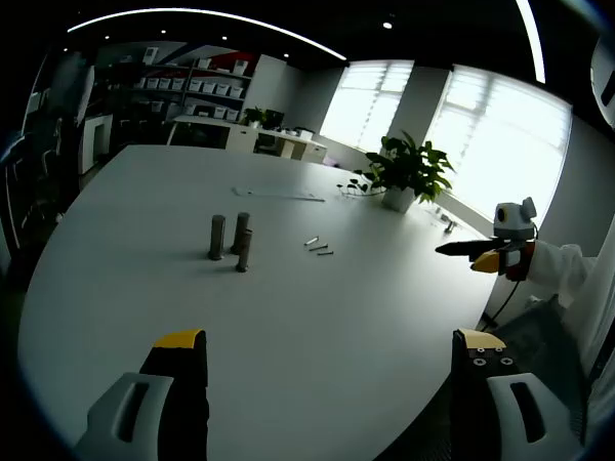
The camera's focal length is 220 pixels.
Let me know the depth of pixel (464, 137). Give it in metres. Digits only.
1.96
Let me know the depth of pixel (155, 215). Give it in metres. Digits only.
0.39
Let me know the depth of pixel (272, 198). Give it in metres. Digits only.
0.70
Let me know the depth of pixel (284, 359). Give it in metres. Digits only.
0.21
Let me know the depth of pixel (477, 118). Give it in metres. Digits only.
1.77
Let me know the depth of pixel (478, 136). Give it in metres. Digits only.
1.80
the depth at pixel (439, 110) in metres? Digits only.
2.23
